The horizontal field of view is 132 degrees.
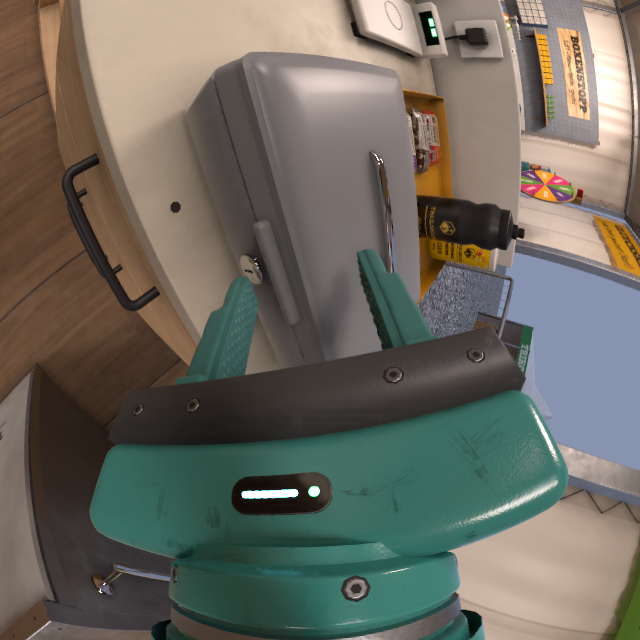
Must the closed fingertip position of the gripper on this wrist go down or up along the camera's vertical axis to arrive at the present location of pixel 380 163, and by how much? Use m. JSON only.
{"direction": "up", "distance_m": 0.079}

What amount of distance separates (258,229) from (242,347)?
0.202ft

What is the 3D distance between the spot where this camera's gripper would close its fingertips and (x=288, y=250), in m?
0.02

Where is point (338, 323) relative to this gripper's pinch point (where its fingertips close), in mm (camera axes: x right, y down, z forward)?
(20, 25, 31)

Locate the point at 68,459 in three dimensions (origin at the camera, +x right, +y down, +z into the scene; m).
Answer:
(-0.649, 0.360, 0.441)

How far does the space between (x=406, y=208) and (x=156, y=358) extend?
1.11 metres

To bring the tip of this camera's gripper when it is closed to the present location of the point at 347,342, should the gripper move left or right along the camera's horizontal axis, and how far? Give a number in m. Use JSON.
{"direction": "right", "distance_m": 0.028}

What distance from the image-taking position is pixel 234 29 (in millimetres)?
121

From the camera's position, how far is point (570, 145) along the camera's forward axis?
1.97 meters

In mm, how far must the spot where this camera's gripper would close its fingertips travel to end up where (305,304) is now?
21

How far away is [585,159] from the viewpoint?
192.4 centimetres

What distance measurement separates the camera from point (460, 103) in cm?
38.0

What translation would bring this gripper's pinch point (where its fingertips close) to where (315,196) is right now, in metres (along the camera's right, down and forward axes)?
(0.006, -0.041, -0.017)

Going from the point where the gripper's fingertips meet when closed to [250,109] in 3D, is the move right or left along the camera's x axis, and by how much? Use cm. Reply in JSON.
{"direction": "left", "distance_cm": 2.3}

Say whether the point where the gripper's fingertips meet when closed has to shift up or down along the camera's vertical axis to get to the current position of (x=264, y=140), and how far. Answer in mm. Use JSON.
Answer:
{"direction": "up", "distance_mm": 59}

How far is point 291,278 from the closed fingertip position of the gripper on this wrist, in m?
0.01

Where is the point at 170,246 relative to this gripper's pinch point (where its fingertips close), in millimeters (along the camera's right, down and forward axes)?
(-89, -25, 8)

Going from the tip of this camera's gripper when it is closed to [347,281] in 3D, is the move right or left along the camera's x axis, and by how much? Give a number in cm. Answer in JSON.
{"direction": "right", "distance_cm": 2.6}

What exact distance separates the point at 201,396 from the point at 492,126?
617 mm

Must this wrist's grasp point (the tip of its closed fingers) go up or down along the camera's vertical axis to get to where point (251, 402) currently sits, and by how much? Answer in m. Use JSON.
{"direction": "down", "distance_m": 0.042}
